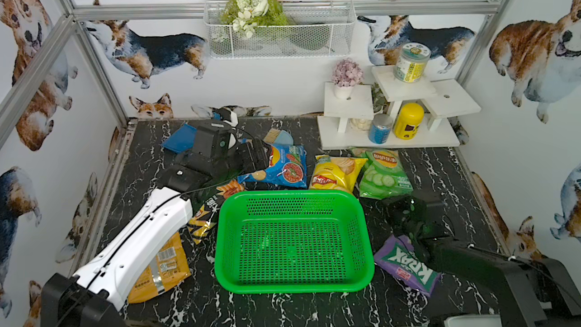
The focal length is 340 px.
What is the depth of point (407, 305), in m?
0.829
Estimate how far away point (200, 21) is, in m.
0.938
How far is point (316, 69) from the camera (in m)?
1.121
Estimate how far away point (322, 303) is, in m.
0.832
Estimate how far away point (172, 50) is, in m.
1.059
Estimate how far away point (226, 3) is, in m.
0.886
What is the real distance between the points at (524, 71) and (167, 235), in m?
0.974
